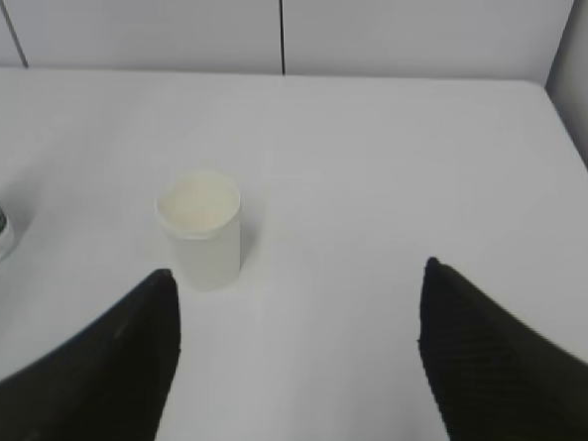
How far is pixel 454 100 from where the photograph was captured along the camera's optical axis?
651 millimetres

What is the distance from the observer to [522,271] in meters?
0.457

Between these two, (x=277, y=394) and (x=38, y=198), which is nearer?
(x=277, y=394)

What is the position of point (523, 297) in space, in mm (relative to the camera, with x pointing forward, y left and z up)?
(437, -205, -69)

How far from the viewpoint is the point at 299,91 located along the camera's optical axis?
2.206ft

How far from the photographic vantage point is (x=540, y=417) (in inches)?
2.89

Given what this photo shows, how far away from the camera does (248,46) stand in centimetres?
67.8

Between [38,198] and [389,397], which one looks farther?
[38,198]

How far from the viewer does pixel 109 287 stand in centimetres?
45.7

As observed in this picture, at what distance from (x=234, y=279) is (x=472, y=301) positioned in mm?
374

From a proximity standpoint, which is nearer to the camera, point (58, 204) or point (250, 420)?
point (250, 420)

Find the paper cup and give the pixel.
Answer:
[201, 230]

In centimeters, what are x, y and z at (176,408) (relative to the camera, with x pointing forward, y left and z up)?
(38.0, 8.8, -14.2)

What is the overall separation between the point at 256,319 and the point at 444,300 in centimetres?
33.5

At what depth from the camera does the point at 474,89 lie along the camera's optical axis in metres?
0.668

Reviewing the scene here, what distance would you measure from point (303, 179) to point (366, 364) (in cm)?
22.6

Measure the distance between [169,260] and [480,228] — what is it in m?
0.312

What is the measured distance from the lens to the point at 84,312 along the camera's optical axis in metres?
0.439
